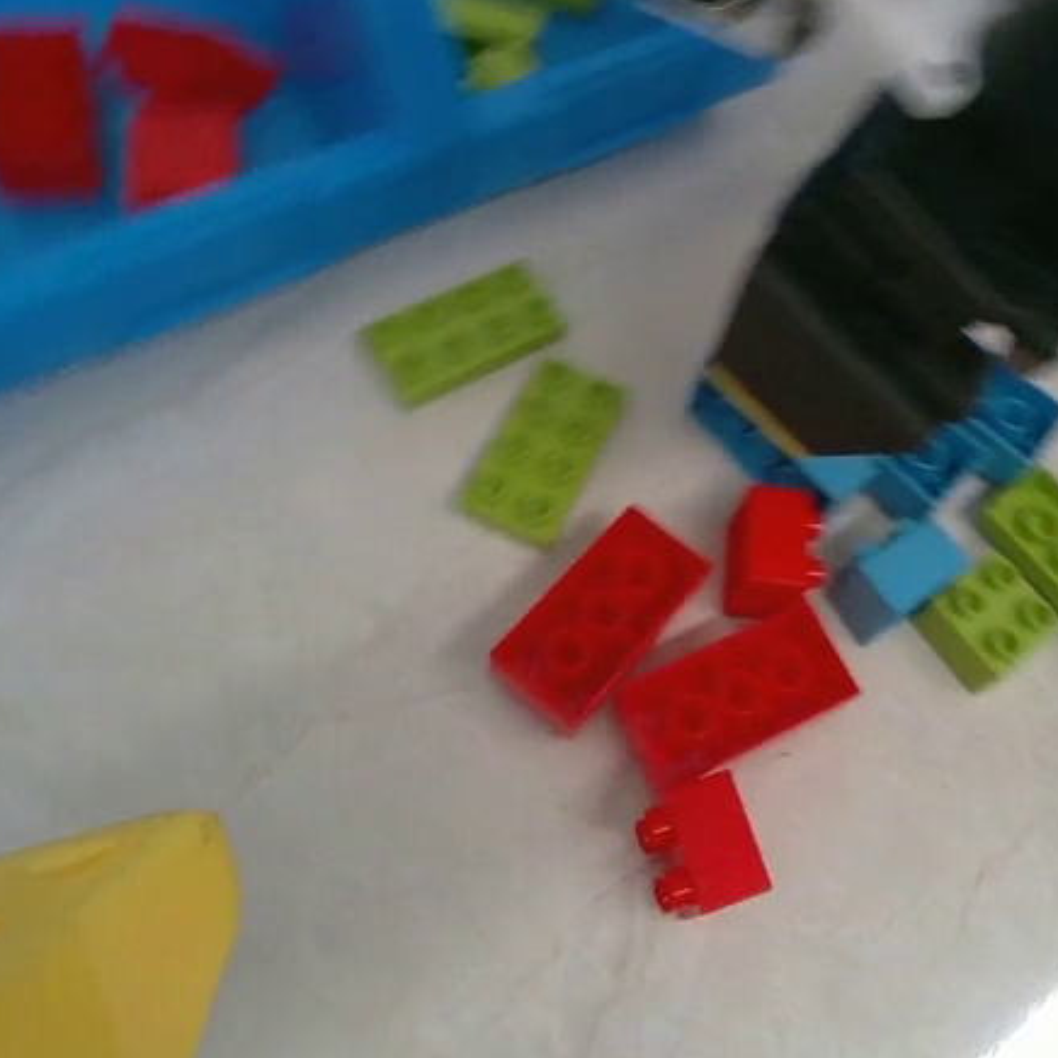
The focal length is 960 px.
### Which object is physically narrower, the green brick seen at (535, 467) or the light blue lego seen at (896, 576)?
The light blue lego

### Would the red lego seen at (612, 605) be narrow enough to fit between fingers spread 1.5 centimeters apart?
No

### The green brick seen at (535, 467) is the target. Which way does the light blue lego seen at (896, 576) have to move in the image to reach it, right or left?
Left

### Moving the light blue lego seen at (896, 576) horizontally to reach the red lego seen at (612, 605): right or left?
Left

